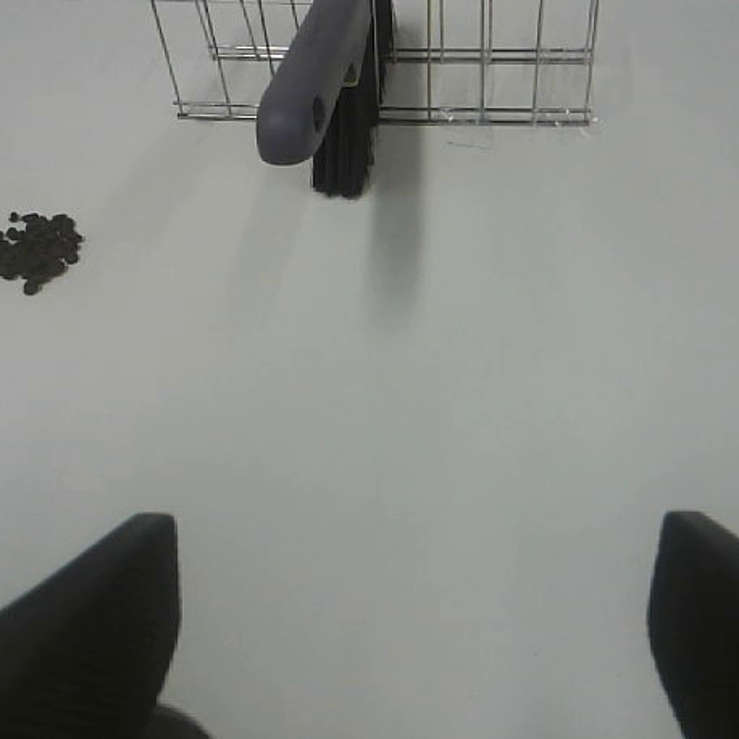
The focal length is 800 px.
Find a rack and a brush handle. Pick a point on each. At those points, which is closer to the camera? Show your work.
Rack: pixel (481, 63), depth ≈ 59.2 cm
Brush handle: pixel (326, 52), depth ≈ 35.7 cm
Comparison: 35.7 < 59.2
Closer to the camera: brush handle
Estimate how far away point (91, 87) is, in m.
0.616
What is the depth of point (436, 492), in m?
0.391
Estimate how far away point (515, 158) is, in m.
0.546
